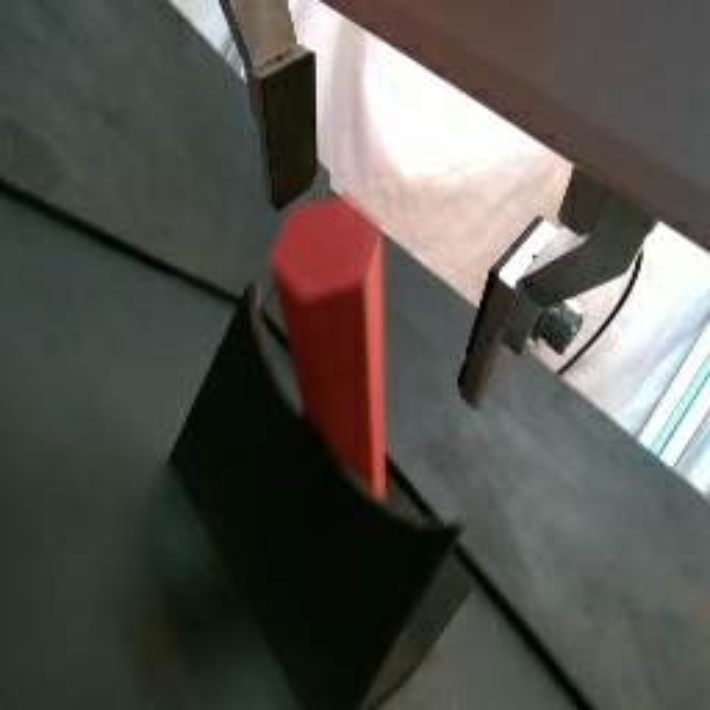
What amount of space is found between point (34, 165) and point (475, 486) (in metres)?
0.39

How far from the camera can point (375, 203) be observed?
694 mm

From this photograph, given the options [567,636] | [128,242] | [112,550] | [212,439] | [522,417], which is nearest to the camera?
[112,550]

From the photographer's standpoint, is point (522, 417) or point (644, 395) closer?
point (522, 417)

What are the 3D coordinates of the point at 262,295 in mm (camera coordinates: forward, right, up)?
(499, -97, 54)

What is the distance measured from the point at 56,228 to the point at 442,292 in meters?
0.39

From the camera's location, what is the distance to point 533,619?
1.048 feet

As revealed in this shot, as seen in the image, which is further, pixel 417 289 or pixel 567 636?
pixel 417 289

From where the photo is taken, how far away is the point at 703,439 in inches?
17.36

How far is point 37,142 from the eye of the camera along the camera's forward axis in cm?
30.9

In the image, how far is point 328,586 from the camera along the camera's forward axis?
15.3cm

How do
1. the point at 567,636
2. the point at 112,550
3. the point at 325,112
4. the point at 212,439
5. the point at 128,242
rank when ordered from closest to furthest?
the point at 112,550 < the point at 212,439 < the point at 567,636 < the point at 128,242 < the point at 325,112

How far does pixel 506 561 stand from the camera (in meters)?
0.34

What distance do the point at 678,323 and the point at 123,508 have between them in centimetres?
57.2

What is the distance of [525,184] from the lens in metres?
0.59

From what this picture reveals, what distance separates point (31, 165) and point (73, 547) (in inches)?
10.26

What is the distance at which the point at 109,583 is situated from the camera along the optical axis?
13.8 centimetres

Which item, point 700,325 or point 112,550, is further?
point 700,325

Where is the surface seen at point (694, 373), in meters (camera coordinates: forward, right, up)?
(0.456, 0.369, -0.012)

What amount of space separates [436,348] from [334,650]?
0.35 meters

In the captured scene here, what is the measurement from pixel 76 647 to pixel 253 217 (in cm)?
42.1

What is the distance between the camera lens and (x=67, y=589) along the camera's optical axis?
128 mm

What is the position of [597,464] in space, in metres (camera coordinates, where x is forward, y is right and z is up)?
(0.395, 0.230, -0.073)
